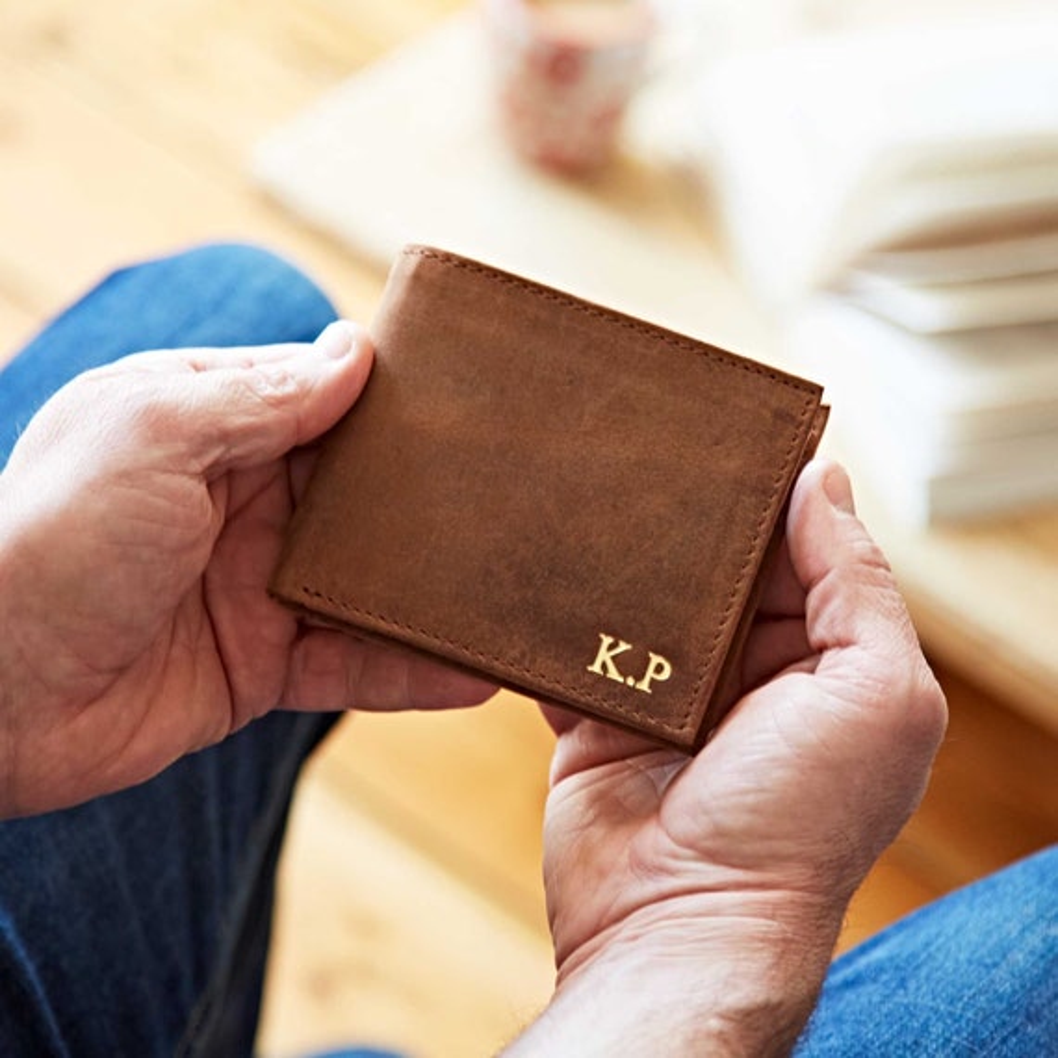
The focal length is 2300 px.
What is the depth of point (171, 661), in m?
0.592
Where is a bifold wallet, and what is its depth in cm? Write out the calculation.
Pixel: (554, 496)
Edges: (335, 429), (765, 567)
Size in pixels = sqrt((765 - 335)^2 + (567 - 429)^2) = 452 px
Actual size ≈ 11.0 cm
Distance from the camera = focal length * actual size / size in pixels = 2300 * 11.0 / 452 = 56.0 cm
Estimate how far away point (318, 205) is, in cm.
78.5
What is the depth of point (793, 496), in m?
0.562
